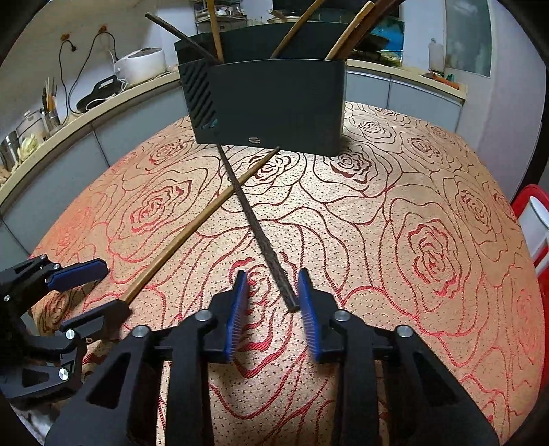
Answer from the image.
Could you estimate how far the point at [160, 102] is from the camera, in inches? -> I'd estimate 25.2 inches.
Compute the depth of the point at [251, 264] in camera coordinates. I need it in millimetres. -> Its depth is about 141 millimetres.
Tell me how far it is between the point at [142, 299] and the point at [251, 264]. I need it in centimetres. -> Close to 8.4 centimetres.
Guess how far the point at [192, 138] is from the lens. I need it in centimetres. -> That's 30.9 centimetres.
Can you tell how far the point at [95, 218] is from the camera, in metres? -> I'd estimate 0.191 metres.
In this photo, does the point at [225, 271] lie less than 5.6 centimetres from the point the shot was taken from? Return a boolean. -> False
